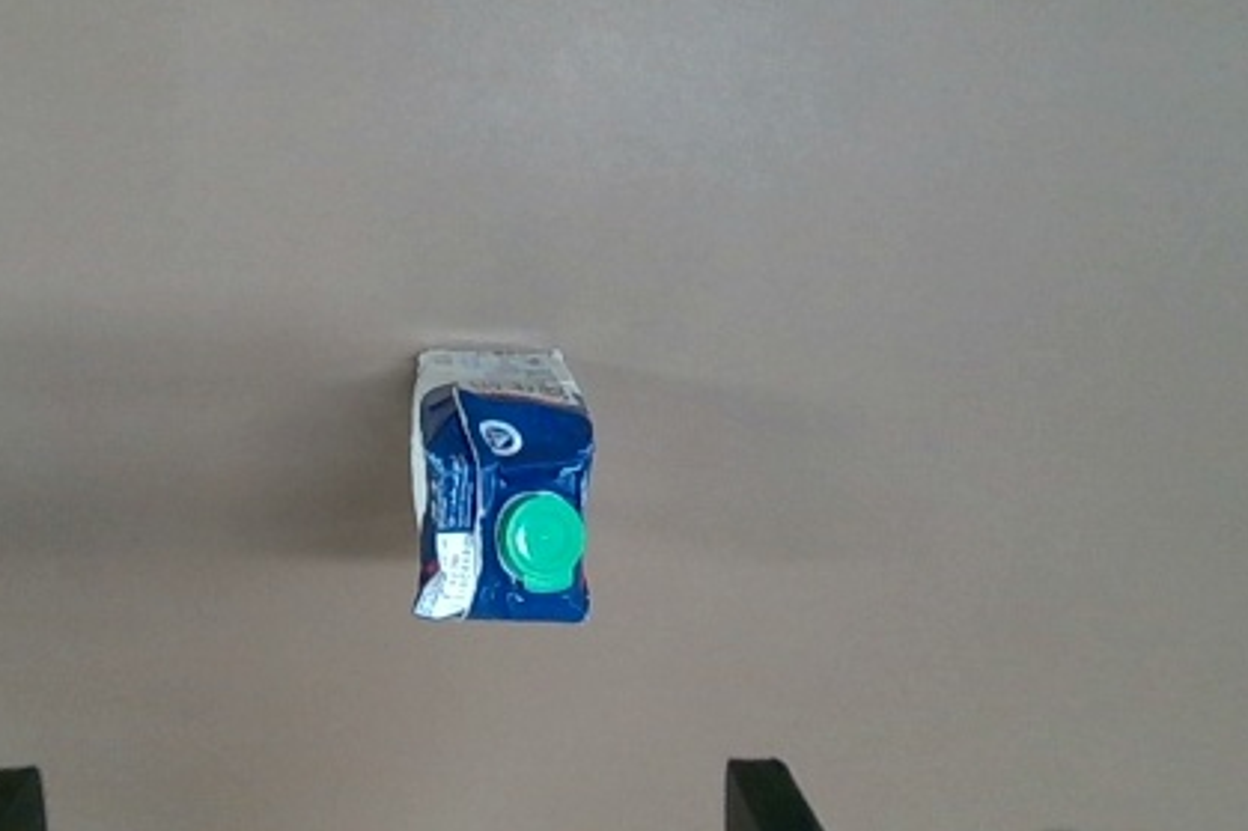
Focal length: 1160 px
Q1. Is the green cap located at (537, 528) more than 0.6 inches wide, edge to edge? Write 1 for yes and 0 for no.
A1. 1

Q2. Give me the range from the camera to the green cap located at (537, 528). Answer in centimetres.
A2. Approximately 42.0 centimetres.

